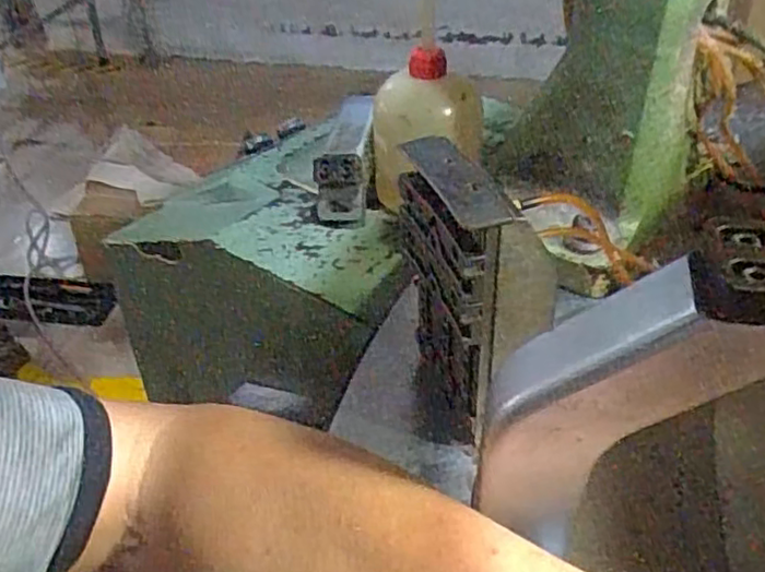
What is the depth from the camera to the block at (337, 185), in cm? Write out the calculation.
Edges: (340, 153), (340, 225)
Real span across the view ≈ 5.5 cm
Apparent span = 225 − 153 = 72 px
Focal length ≈ 730 px
Distance from the camera = focal length × real span ÷ apparent span = 730 × 5.5 ÷ 72 = 55.8 cm
